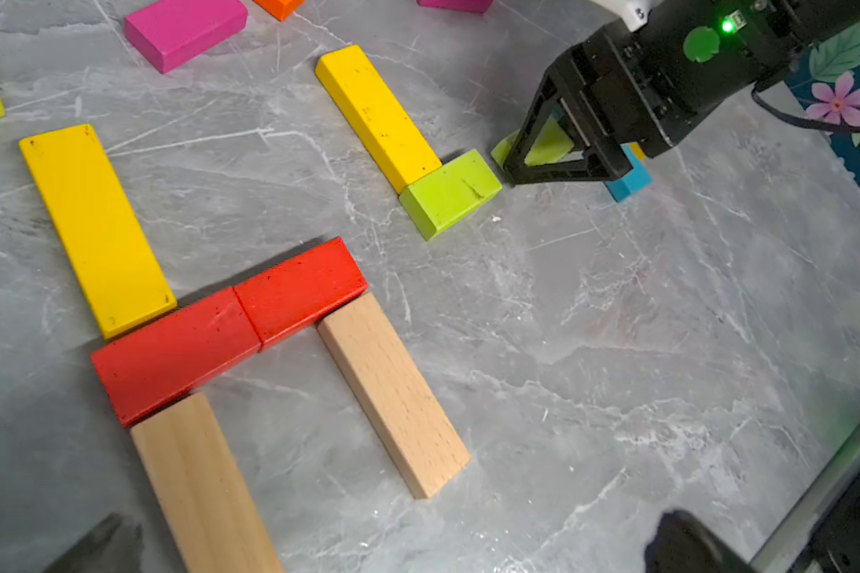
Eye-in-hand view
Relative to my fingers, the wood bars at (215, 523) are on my left.
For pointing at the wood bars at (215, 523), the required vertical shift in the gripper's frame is down.
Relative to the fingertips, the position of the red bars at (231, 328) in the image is higher.
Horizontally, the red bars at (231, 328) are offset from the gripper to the left.
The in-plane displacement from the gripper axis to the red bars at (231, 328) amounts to 3.1 inches left and 1.9 inches down.
